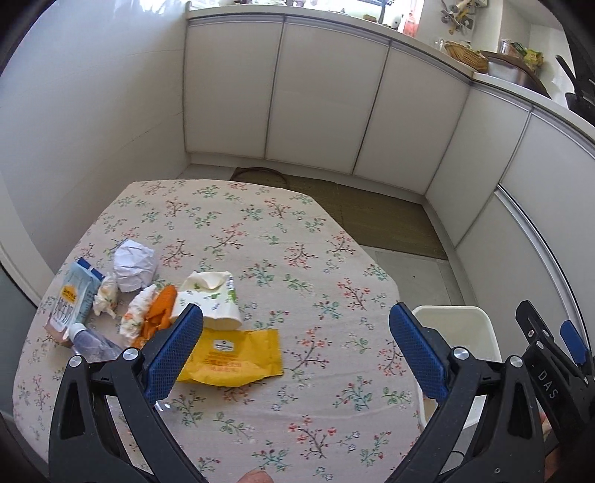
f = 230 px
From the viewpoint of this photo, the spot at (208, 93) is 750 mm away.
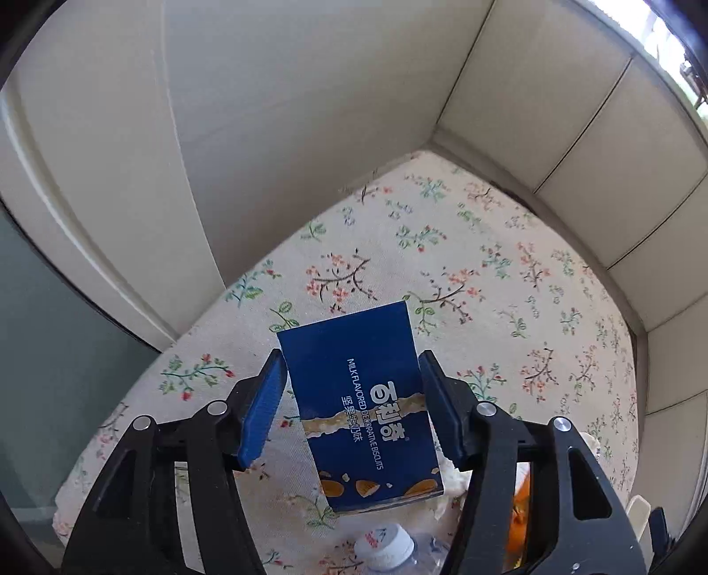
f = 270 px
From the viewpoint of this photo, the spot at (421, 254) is 242 mm away.
